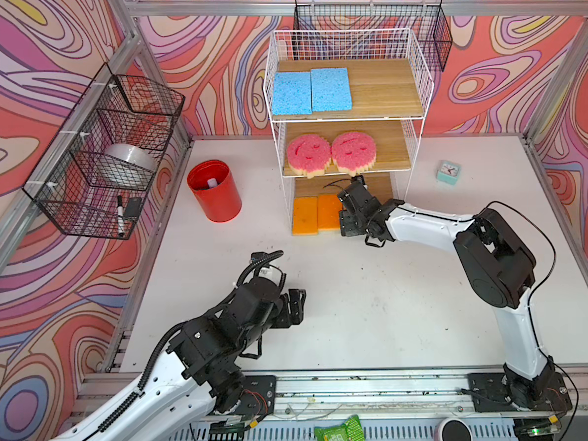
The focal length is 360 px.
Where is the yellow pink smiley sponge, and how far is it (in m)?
(353, 152), 0.806 m
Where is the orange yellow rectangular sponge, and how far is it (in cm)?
(305, 211), 100.4 cm
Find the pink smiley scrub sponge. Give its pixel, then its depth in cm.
(308, 153), 80.6 cm
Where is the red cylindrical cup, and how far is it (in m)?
(212, 181), 1.005 m
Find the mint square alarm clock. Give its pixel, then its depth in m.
(447, 171), 1.122 m
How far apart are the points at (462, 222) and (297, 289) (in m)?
0.342
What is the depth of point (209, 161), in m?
0.971
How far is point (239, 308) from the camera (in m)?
0.572
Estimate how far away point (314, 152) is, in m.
0.807
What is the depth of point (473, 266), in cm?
54.6
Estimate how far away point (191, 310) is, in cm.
59.2
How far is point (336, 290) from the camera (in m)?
0.888
